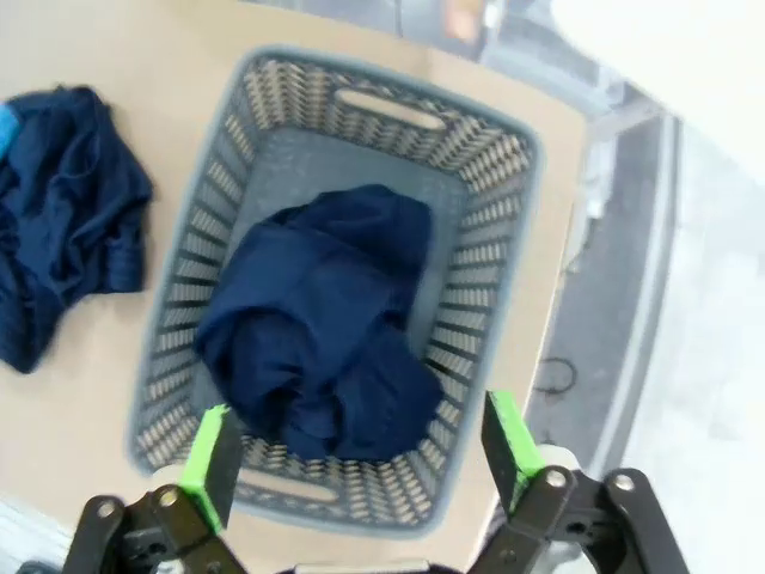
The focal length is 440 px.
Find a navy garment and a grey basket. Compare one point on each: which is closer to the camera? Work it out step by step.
Navy garment: at (301, 343), depth ≈ 24.4 cm
Grey basket: at (291, 140), depth ≈ 37.5 cm
Depths: 24.4 < 37.5
Closer to the camera: navy garment
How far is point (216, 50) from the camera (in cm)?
36.6
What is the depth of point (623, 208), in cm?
142.7
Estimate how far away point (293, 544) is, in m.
0.383
